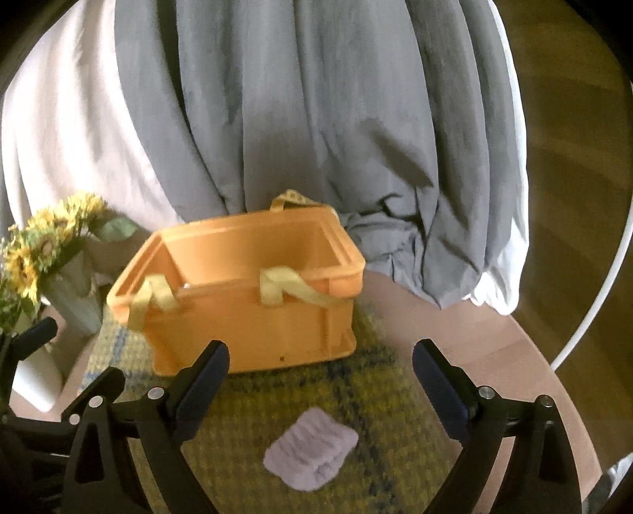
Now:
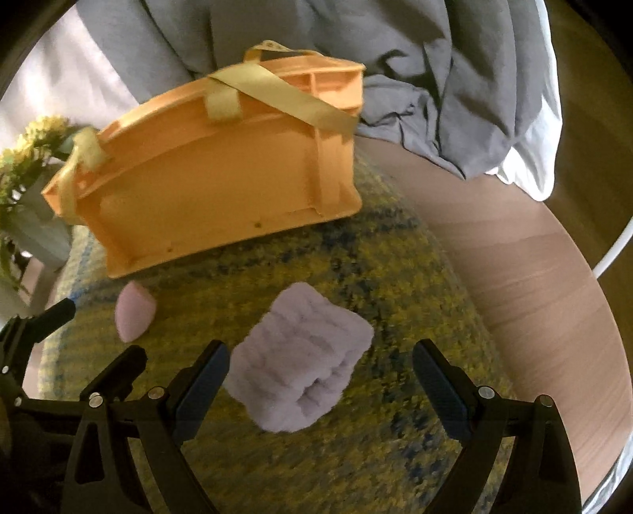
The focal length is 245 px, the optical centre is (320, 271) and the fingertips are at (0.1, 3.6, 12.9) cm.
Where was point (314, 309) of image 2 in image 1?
[325, 425]
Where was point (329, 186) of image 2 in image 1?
[334, 336]
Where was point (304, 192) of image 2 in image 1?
[316, 339]
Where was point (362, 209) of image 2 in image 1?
[356, 349]
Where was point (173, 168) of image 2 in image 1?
[226, 320]
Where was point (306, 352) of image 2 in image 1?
[319, 447]
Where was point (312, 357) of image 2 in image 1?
[323, 450]
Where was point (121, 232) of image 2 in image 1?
[174, 347]
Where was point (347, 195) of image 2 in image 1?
[347, 341]
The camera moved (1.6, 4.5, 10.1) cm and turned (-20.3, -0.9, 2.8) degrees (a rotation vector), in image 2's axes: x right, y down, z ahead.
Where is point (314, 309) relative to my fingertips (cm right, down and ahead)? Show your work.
Match in image 1: (325, 425)
Lens distortion: too large to triangulate
Estimated depth ≈ 13.0 cm
Right of the camera = (x - centre x) * depth / focal length = (314 - 320) * 13.0 / 245 = -0.3 cm
Down from the camera = (y - centre y) * depth / focal length = (309 - 271) * 13.0 / 245 = 2.0 cm
From the fingertips = (right, down, depth) - fingertips = (-0.3, 2.0, 13.0) - (0.1, 3.6, 12.9) = (-0.4, -1.6, 0.1) cm
Would closing now pinch that exact spot? maybe
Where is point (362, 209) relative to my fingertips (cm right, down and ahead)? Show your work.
Match in image 1: (356, 349)
Lens distortion: too large to triangulate
Estimated depth ≈ 23.5 cm
Right of the camera ≈ 4.2 cm
Down from the camera ≈ -6.2 cm
From the fingertips = (right, down, depth) - fingertips = (4.2, -6.2, 23.5) - (0.1, 3.6, 12.9) = (4.1, -9.8, 10.6) cm
Would closing now pinch that exact spot? no
